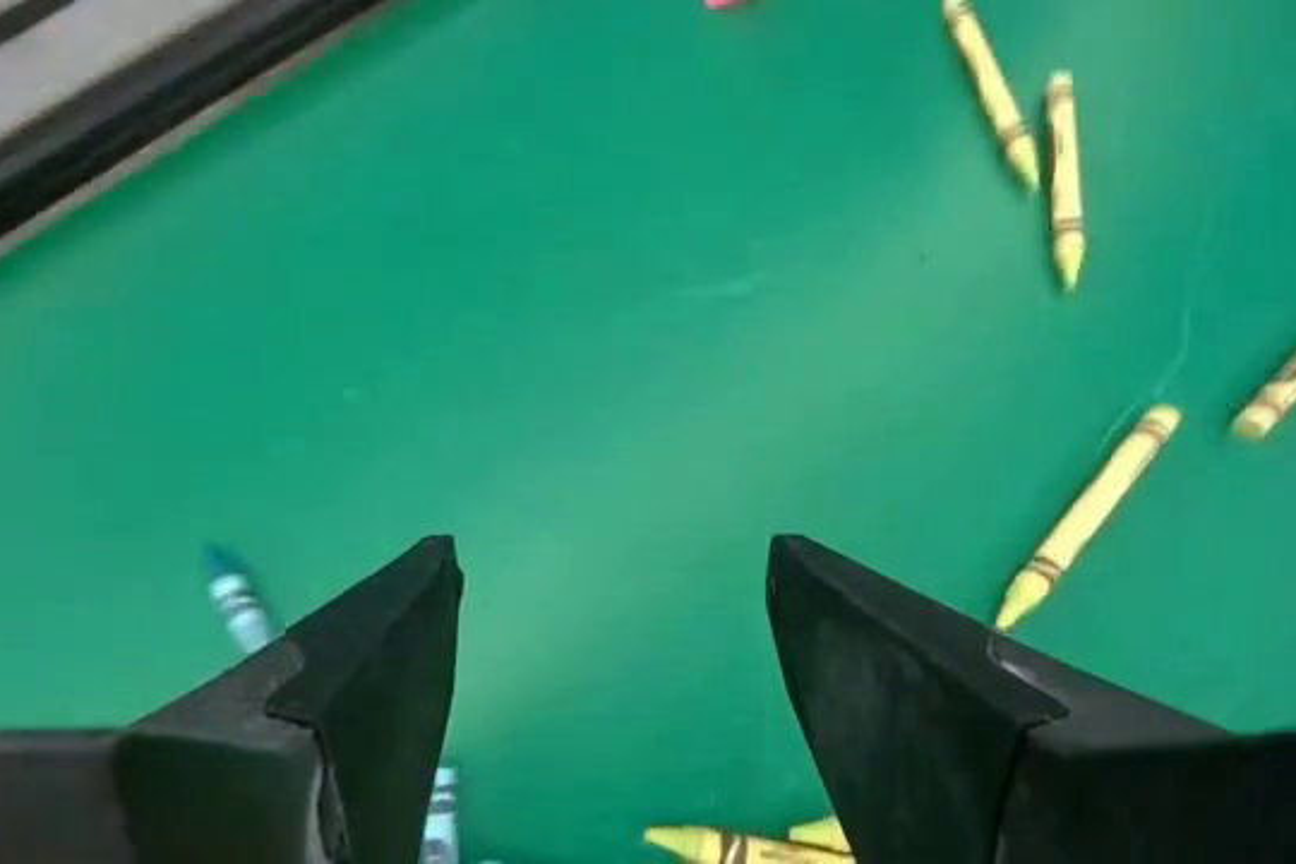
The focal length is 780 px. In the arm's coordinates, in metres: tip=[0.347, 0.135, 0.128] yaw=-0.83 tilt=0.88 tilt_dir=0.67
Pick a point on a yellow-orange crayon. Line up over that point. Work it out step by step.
Yellow-orange crayon: at (1251, 430)
Going straight down, the gripper lands at: (543, 731)
Gap right in the image ≈ 0.225 m
Gap up in the image ≈ 0.089 m
Image right, in the arm's axes = (cos(yaw), sin(yaw)) = (cos(-0.83), sin(-0.83)) = (0.675, -0.738)
Image up, in the arm's axes = (-sin(yaw), cos(yaw)) = (0.738, 0.675)
Move = gap right × image right + gap up × image up = 0.225 × (0.675, -0.738) + 0.089 × (0.738, 0.675) = (0.218, -0.106) m
Goal = tip + move = (0.347, 0.135) + (0.218, -0.106) = (0.565, 0.029) m
Distance to move = √(0.218² + (-0.106)²) = 0.242 m
Lined up before moving (within 0.02 m)? 0.242 ≥ 0.02, so no
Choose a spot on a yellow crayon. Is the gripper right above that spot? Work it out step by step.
Yellow crayon: at (1150, 433)
Going straight down, the gripper lands at: (543, 731)
Gap right in the image ≈ 0.192 m
Gap up in the image ≈ 0.087 m
Image right, in the arm's axes = (cos(yaw), sin(yaw)) = (cos(-0.83), sin(-0.83)) = (0.675, -0.738)
Image up, in the arm's axes = (-sin(yaw), cos(yaw)) = (0.738, 0.675)
Move = gap right × image right + gap up × image up = 0.192 × (0.675, -0.738) + 0.087 × (0.738, 0.675) = (0.194, -0.083) m
Goal = tip + move = (0.347, 0.135) + (0.194, -0.083) = (0.541, 0.052) m
Distance to move = √(0.194² + (-0.083)²) = 0.211 m
Lined up (within 0.02 m)? 0.211 ≥ 0.02, so no
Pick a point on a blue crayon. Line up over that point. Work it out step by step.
Blue crayon: at (234, 596)
Going straight down, the gripper lands at: (543, 731)
Gap right in the image ≈ -0.092 m
Gap up in the image ≈ 0.038 m
Image right, in the arm's axes = (cos(yaw), sin(yaw)) = (cos(-0.83), sin(-0.83)) = (0.675, -0.738)
Image up, in the arm's axes = (-sin(yaw), cos(yaw)) = (0.738, 0.675)
Move = gap right × image right + gap up × image up = -0.092 × (0.675, -0.738) + 0.038 × (0.738, 0.675) = (-0.034, 0.094) m
Goal = tip + move = (0.347, 0.135) + (-0.034, 0.094) = (0.313, 0.229) m
Distance to move = √((-0.034)² + 0.094²) = 0.100 m
Lined up before moving (within 0.02 m)? 0.100 ≥ 0.02, so no
